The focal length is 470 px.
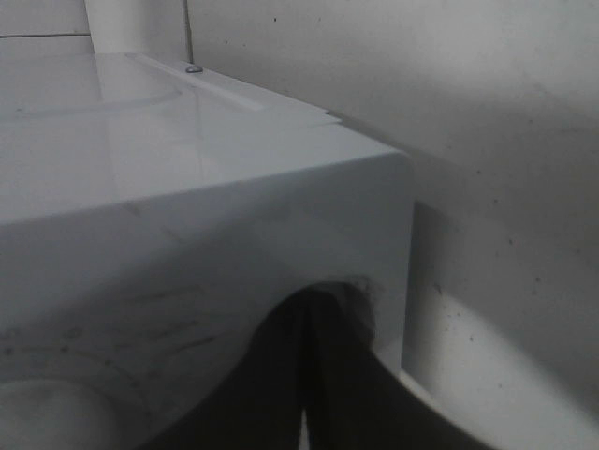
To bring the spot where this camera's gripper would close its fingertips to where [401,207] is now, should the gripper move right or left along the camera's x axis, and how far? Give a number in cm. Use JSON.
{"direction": "right", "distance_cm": 2.4}

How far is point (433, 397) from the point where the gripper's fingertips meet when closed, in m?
0.06

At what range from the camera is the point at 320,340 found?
0.09 meters

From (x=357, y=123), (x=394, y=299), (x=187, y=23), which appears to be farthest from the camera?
(x=187, y=23)

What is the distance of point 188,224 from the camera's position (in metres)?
0.09

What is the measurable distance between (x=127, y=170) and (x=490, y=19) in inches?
3.31

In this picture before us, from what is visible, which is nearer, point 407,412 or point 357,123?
point 407,412

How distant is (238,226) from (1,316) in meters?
0.04

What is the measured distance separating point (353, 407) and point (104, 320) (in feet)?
0.15

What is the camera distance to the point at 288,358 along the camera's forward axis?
0.09 metres

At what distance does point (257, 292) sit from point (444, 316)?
6.5 cm

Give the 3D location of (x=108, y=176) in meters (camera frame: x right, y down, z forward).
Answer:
(-0.036, -0.006, 0.088)

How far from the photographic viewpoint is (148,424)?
9.4 cm

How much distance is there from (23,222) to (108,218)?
0.039 feet

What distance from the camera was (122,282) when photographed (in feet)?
0.27

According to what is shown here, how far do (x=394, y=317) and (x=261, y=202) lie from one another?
51 mm

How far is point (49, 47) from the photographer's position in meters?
0.78

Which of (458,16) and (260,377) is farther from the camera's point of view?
(458,16)

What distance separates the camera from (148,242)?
0.270ft

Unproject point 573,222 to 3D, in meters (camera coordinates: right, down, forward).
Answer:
(0.055, 0.003, 0.095)

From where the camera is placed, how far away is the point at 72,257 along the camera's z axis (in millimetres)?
77

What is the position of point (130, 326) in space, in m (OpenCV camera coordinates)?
(-0.031, 0.022, 0.085)

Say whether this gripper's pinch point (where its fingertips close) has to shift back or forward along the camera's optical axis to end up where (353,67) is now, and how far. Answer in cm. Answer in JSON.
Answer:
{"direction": "forward", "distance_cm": 3.3}

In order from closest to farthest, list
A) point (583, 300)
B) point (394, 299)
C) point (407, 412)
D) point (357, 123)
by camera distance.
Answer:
point (407, 412) → point (583, 300) → point (394, 299) → point (357, 123)

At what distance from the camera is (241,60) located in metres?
0.24

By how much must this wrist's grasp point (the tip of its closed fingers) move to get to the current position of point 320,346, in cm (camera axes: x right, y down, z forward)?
(0.4, -0.5, -3.1)

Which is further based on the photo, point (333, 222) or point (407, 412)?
point (333, 222)
